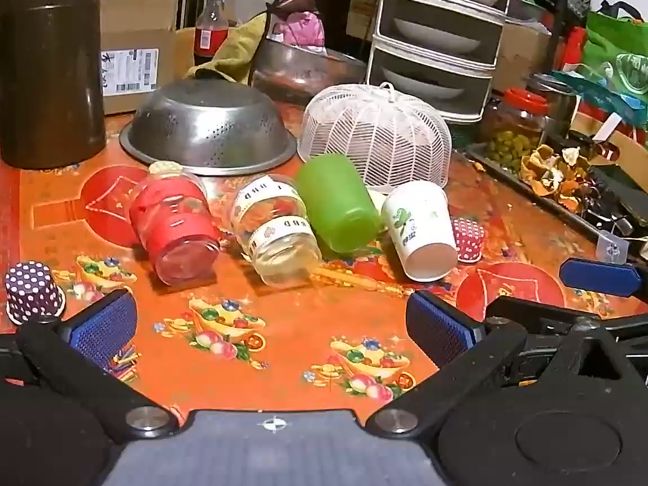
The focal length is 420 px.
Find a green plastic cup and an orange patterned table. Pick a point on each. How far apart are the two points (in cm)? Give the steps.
Green plastic cup: at (337, 208), depth ~ 37.4 cm
Orange patterned table: at (282, 333), depth ~ 30.5 cm
Offset in the image plane ~ 10.6 cm
Depth offset = 37.4 - 30.5 = 6.9 cm
Distance = sqrt(offset in the image plane**2 + depth offset**2) = sqrt(10.6**2 + 6.9**2) = 12.6 cm
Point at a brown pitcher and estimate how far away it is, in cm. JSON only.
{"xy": [44, 62], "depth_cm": 42.6}
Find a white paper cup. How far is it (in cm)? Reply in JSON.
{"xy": [421, 233], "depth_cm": 35.0}
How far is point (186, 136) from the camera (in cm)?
51.2
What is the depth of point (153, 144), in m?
0.52
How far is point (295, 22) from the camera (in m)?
0.73
